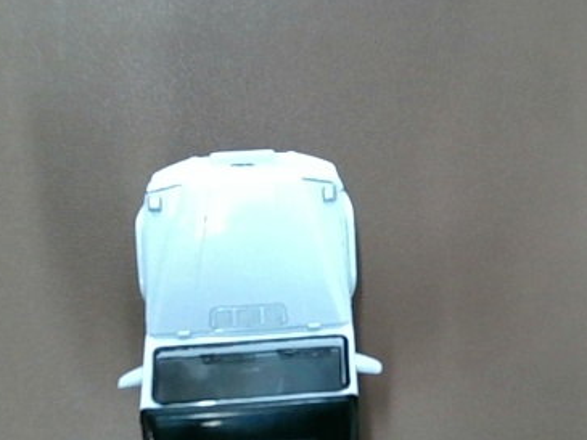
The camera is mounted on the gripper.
Prompt: If you measured straight from point x=270, y=251 to point x=550, y=185 with a ruler, what would you get? Report lengths in centimeters. Roughly is fine. Digits only.
Response: 8

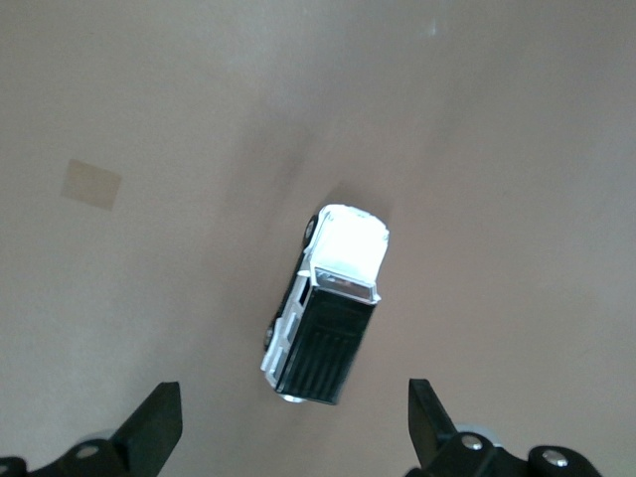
Prompt: If you measured straight from point x=413, y=308 to point x=309, y=120 with a ruler, what would you get? Report lengths in centimeters. Roughly is fine. Digits only.
Response: 16

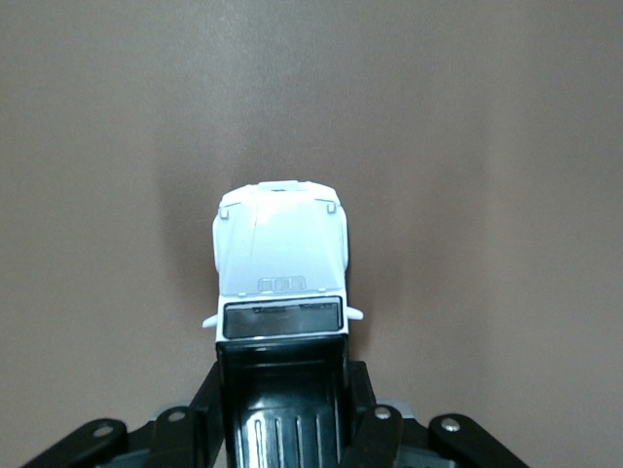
Prompt: If you measured straight from point x=430, y=371 to point x=57, y=138 with a ruler, what would you get? Report lengths in centimeters. Roughly is fine. Digits only.
Response: 19

